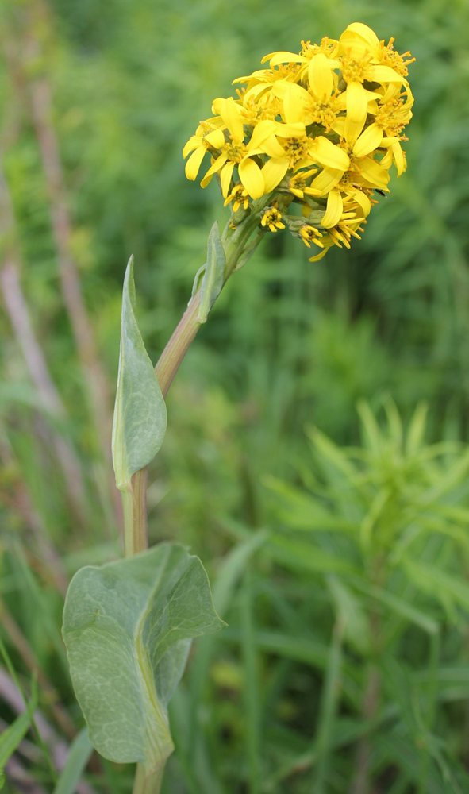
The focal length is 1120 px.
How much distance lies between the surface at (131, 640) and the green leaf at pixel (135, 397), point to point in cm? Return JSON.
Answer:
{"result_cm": 7}
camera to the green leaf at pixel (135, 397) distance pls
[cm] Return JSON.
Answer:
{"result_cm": 29}
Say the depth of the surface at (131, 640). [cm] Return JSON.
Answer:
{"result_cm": 30}
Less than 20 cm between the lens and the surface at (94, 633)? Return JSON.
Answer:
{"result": false}
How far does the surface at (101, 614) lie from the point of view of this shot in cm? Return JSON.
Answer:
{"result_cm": 30}
